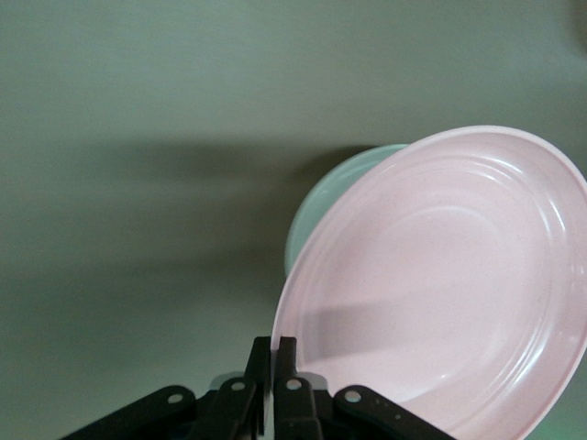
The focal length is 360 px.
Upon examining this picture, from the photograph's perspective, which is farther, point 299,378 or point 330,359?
point 330,359

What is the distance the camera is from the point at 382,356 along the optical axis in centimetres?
18.2

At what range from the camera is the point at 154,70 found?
10.21 inches

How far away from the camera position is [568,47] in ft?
1.080

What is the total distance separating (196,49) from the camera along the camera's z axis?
26.1 centimetres

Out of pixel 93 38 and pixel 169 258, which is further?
pixel 169 258

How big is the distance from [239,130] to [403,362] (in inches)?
8.16

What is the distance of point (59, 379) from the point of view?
328 mm

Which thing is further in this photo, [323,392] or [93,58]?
[93,58]

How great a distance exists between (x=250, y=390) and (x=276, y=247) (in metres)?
0.218

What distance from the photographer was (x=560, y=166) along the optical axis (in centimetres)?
16.2

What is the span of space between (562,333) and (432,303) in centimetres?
7.8

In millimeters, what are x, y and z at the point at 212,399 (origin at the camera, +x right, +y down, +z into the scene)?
(-28, 58, 117)

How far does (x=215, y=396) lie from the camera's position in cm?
11.3

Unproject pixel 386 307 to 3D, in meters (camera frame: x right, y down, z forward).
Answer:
(0.045, 0.042, 0.176)

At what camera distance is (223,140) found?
288 millimetres

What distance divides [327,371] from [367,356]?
0.022 metres
